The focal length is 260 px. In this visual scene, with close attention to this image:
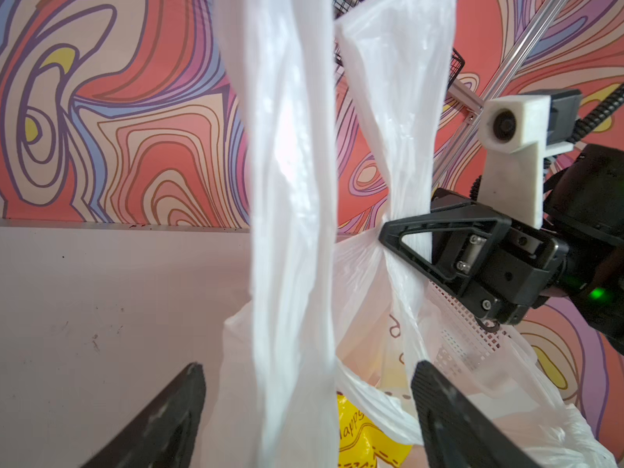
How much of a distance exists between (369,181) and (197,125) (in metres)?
0.48

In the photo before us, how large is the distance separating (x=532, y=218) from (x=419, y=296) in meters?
0.09

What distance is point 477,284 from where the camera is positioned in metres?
0.20

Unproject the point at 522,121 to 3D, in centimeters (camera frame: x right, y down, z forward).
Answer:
(13.4, -6.8, 16.8)

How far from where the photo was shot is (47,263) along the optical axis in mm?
359

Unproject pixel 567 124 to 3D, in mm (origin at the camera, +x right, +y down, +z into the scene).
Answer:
(165, -66, 171)

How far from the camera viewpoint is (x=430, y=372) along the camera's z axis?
87 millimetres

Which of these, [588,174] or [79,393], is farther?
[79,393]

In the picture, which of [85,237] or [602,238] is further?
[85,237]

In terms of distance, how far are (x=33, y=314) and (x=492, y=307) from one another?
480mm

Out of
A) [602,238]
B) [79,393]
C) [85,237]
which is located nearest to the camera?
[602,238]

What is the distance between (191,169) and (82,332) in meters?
0.30

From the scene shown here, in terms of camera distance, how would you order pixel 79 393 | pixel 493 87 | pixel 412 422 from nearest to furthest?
pixel 412 422, pixel 79 393, pixel 493 87

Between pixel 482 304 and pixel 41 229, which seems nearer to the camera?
pixel 482 304

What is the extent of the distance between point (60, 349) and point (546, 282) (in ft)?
1.55

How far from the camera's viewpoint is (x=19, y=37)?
303 mm

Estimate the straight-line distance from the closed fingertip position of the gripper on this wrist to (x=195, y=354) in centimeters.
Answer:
32.0

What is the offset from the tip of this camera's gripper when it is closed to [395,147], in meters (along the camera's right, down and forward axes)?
(0.053, -0.099, 0.065)

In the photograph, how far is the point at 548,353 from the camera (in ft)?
2.10

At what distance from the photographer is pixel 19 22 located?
0.30m

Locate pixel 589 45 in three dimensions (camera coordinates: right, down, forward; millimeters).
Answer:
(632, -403, 601)

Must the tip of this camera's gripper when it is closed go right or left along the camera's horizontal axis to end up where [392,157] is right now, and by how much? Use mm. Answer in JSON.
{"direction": "right", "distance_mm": 52}

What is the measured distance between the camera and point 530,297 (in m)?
0.18

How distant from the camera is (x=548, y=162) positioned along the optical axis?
0.18m

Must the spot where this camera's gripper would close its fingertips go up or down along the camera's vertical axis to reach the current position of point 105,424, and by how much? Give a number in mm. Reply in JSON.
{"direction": "down", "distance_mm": 134}

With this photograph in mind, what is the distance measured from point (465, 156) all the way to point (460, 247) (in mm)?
737

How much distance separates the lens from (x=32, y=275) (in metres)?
0.34
